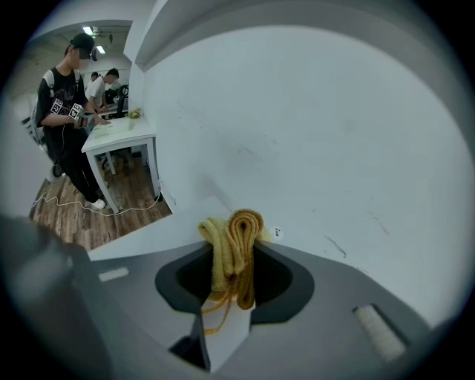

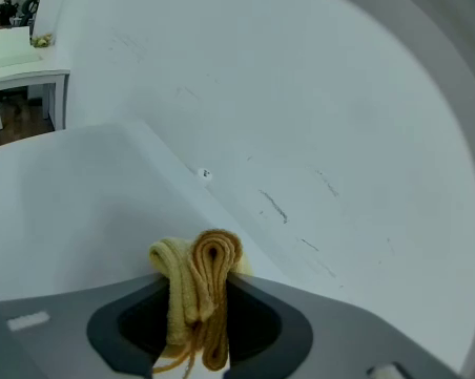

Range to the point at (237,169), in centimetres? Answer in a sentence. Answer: From the lens, the point at (237,169) is about 30.9 cm away.
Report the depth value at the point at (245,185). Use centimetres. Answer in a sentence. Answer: From the lens, the point at (245,185) is about 31.3 cm away.
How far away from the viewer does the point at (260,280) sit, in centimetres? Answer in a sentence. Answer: The estimated depth of the point at (260,280) from the camera is 9.1 cm.
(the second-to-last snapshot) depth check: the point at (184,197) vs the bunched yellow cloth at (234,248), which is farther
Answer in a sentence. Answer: Seen from the camera, of the point at (184,197) and the bunched yellow cloth at (234,248) the further one is the point at (184,197).
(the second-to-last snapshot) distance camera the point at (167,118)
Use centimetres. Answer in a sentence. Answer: From the lens, the point at (167,118) is about 50.3 cm away.
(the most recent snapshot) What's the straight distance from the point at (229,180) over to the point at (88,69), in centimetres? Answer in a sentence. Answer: The 3D distance between the point at (229,180) and the point at (88,69) comes to 75.8 cm.
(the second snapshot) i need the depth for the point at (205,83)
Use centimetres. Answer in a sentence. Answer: From where the picture was taken, the point at (205,83) is about 27.4 cm away.
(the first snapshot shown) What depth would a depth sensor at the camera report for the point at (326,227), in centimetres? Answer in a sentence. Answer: The point at (326,227) is at a depth of 18.1 cm.
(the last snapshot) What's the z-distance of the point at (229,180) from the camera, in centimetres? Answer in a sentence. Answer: The distance between the lens and the point at (229,180) is 32.3 cm.
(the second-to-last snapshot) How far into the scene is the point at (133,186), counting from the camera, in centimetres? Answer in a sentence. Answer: Seen from the camera, the point at (133,186) lies at a depth of 113.6 cm.
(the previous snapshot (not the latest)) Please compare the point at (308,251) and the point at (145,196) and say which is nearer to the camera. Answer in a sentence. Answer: Between the point at (308,251) and the point at (145,196), the one that comes first in depth is the point at (308,251).
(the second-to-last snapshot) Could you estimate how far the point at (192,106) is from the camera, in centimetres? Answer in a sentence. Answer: From where the picture was taken, the point at (192,106) is about 33.4 cm away.
